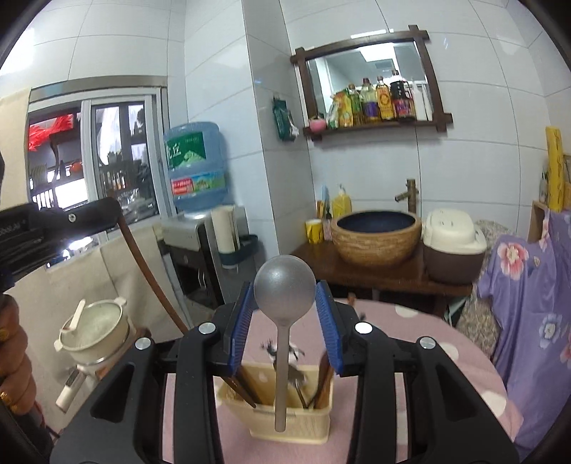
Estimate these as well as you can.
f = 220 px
<question>Need depth of the blue bottle from the camera. Answer in a sentence.</question>
<answer>The camera is separated from the blue bottle by 82.3 cm.</answer>
<question>Can you tell how far point (140, 273) is from the camera? Answer in a sentence.</question>
<answer>Relative to the camera, point (140, 273) sits at a depth of 88.5 cm.</answer>
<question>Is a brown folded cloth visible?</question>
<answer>no</answer>
<question>Give me the range from the camera to the rice cooker. Answer in a sentence.</question>
<answer>Relative to the camera, the rice cooker sits at a depth of 49.6 cm.</answer>
<question>Depth reading at point (313, 127)? Tell me briefly.</question>
<answer>Point (313, 127) sits 101.9 cm from the camera.</answer>
